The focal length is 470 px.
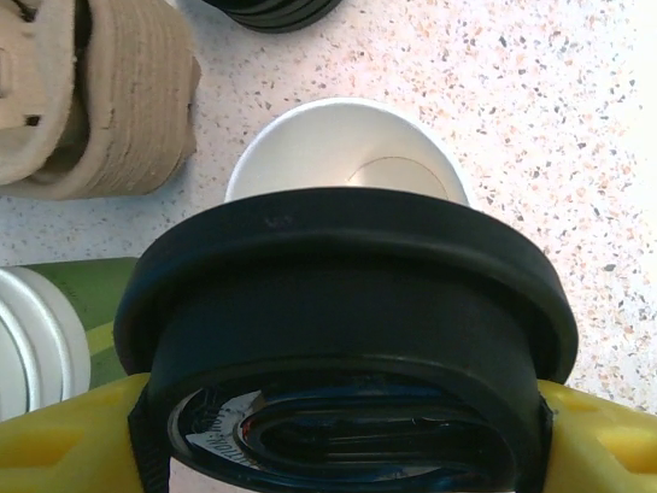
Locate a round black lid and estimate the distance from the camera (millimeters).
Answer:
[347,294], 67 millimeters

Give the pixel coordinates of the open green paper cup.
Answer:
(347, 156)

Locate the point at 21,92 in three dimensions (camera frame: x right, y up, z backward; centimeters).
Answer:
(-14.2, 7.1, -21.5)

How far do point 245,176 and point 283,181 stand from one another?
2.3cm

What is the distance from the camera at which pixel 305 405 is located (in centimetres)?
8.6

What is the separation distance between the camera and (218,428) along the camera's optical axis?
0.092 m

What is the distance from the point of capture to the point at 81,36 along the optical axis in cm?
17.5

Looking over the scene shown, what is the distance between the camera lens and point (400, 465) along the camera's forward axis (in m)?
0.104

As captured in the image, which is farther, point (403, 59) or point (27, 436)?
point (403, 59)

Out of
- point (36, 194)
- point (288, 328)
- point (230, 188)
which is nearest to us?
point (288, 328)

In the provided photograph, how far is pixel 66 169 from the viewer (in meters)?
0.199

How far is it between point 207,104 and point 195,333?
0.780ft

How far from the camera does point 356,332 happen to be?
0.210ft

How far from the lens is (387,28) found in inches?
9.63

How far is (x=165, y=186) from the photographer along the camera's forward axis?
0.298 meters

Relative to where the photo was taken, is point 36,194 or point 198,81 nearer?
point 36,194

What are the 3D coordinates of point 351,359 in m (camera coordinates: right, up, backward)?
(0.003, -0.015, -0.062)

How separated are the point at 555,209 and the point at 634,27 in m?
0.091

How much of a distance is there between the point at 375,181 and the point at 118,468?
206 millimetres
